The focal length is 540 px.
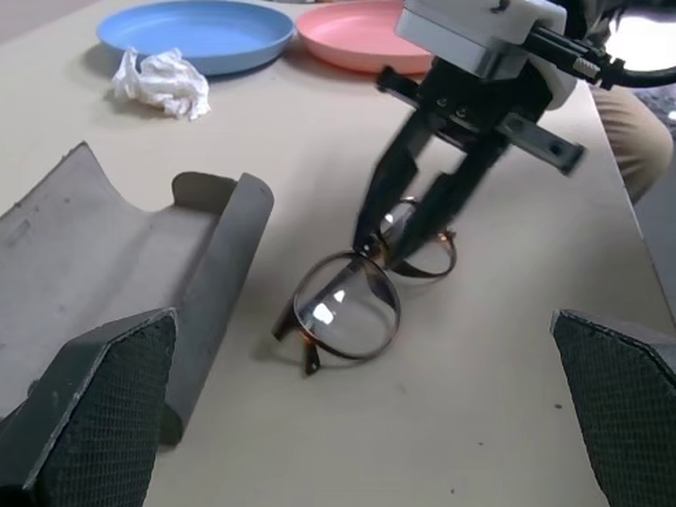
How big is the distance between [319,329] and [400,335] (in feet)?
0.12

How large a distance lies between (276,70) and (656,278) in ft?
1.21

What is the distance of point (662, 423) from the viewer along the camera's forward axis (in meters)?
0.07

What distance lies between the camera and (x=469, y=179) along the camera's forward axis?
0.800 ft

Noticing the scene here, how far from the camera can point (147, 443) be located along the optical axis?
0.273 ft

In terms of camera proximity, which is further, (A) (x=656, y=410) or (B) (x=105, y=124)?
(B) (x=105, y=124)

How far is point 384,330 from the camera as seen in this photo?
9.56 inches

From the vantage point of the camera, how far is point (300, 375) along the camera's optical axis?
0.724 feet

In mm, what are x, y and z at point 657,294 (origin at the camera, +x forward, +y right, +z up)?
(274, 159, -21)

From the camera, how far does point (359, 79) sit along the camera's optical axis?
1.649 feet

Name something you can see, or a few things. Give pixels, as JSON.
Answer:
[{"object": "glasses", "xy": [348, 308]}]

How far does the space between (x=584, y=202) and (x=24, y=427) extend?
344 mm

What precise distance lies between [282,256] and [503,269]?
0.374 feet

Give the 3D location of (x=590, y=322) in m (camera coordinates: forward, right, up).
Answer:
(0.092, 0.042, -0.012)

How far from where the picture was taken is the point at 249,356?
228 millimetres

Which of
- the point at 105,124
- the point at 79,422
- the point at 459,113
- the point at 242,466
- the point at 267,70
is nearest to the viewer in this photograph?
the point at 79,422

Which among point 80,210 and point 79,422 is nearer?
point 79,422

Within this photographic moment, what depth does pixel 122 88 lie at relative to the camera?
17.04 inches
